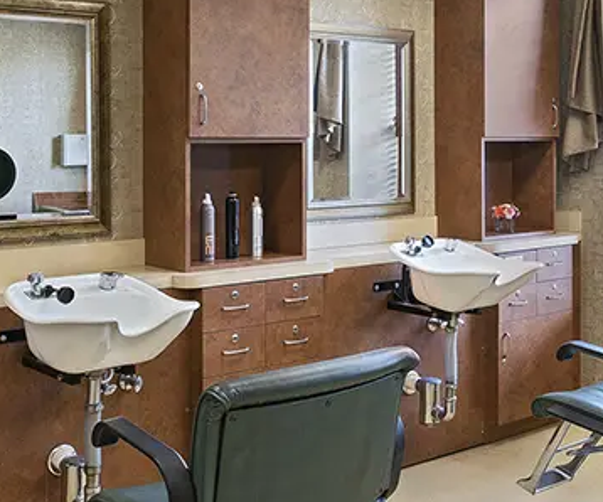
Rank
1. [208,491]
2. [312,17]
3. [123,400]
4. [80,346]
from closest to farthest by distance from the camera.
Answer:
[208,491], [80,346], [123,400], [312,17]

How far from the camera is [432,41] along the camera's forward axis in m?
5.23

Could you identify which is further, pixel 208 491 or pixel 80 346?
pixel 80 346

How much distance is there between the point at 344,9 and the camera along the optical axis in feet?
16.0

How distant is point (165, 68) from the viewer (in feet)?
13.5

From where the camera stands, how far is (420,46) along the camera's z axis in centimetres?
518

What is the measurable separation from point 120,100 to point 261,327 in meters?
1.00

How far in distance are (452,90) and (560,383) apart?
1569 millimetres

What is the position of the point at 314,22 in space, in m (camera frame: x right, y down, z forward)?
(0.06, -0.99, 4.77)

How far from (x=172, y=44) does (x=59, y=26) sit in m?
0.40

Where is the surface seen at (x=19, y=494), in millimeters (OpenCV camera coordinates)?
(-913, 792, 3706)

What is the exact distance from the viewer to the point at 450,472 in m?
4.80

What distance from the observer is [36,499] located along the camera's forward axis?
374 cm

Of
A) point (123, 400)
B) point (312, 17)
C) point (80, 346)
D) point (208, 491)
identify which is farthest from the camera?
point (312, 17)

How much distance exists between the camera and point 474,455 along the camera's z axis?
16.6ft

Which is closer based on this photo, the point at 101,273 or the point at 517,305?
the point at 101,273

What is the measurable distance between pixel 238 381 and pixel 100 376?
128 centimetres

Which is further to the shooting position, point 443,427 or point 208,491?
point 443,427

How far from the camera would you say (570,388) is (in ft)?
18.2

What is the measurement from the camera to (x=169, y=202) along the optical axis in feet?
13.5

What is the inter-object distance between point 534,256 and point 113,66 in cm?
222

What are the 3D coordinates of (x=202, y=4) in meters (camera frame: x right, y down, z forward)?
(-0.35, -0.90, 4.03)

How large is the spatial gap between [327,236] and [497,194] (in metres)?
1.13
